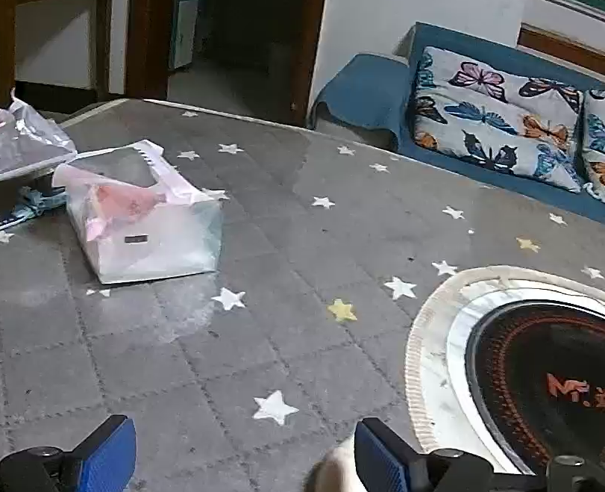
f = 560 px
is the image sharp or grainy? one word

Grainy

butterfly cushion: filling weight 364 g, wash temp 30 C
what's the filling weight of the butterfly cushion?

The butterfly cushion's filling weighs 364 g.

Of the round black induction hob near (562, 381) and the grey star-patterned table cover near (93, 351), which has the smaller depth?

The grey star-patterned table cover

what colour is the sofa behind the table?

The sofa is blue.

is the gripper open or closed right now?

The gripper is open, with a wide gap between its jaws.

